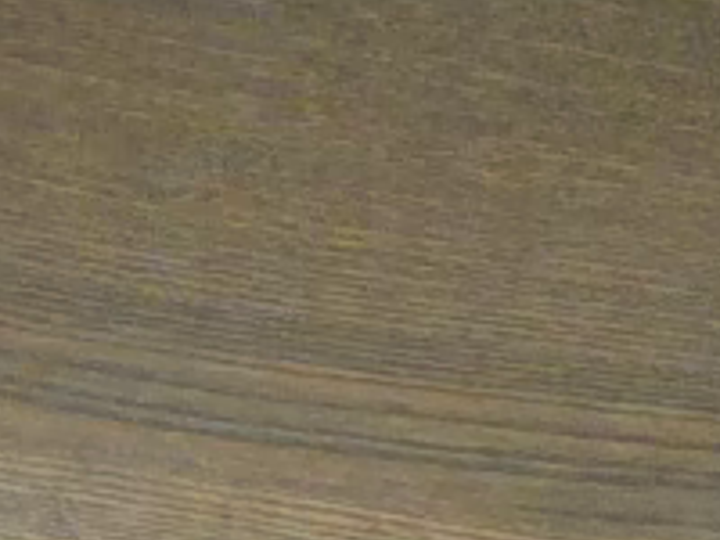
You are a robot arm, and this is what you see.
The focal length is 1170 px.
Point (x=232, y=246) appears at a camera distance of 33 cm.
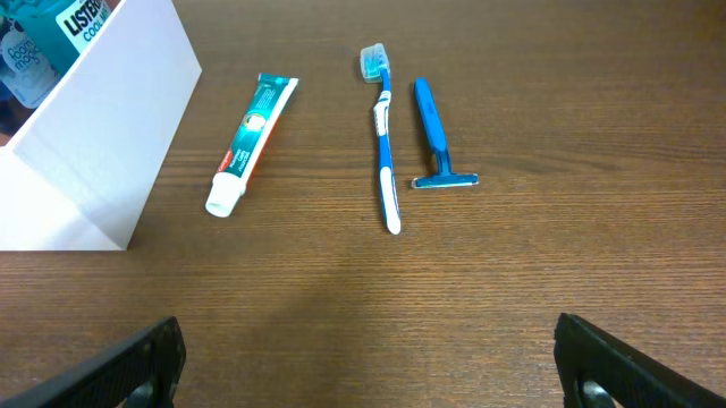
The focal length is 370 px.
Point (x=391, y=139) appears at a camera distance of 28 cm.
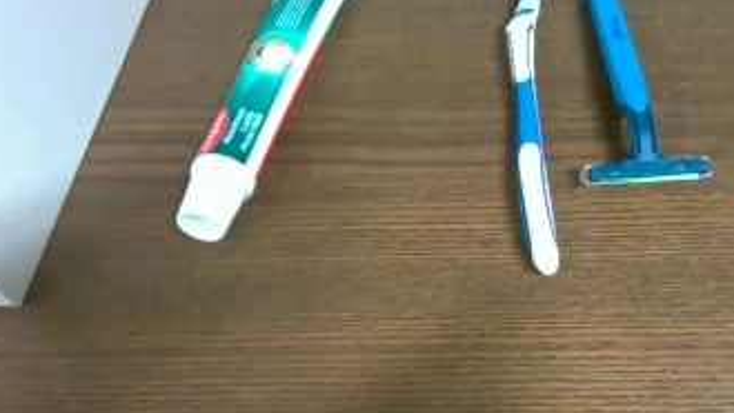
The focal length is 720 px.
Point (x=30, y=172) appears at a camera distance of 26 cm.
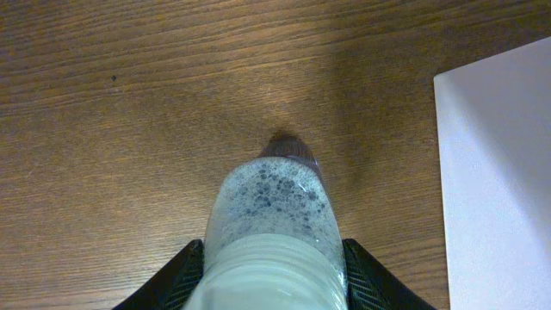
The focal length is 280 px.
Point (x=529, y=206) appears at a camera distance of 17 cm.
